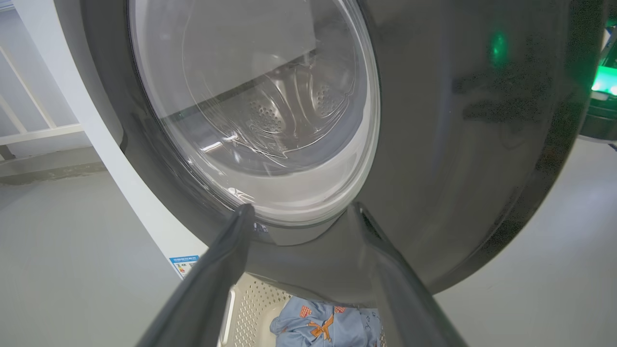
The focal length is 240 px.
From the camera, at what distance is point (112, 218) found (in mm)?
879

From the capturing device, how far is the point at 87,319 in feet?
1.782

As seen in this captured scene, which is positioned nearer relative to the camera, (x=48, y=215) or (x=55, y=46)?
(x=55, y=46)

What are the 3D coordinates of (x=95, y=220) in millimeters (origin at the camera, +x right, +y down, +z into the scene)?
(-808, 195, 876)

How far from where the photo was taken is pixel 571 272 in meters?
0.516

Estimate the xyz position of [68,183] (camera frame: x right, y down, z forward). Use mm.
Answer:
(-1229, 73, 1166)

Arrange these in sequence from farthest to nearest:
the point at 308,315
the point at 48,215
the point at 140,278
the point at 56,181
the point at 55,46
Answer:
the point at 56,181
the point at 48,215
the point at 140,278
the point at 308,315
the point at 55,46

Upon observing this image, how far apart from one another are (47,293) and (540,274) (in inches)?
49.75

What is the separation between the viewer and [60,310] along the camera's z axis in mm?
569

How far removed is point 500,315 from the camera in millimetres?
464

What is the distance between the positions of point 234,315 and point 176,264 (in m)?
0.199

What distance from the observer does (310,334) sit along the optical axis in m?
0.380

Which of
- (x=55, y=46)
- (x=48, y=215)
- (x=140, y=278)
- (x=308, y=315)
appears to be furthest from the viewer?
(x=48, y=215)

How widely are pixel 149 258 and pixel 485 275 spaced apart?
2.923 ft

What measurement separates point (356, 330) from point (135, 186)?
443 mm

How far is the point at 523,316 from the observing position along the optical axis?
454 millimetres

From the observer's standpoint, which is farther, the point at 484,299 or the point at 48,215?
the point at 48,215

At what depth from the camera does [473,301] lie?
1.621ft

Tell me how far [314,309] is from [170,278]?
43.3cm

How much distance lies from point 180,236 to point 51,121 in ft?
4.437

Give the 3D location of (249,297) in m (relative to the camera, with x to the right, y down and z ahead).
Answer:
(-0.118, 0.257, 0.477)

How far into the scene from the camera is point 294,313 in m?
0.415

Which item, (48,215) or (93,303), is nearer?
(93,303)
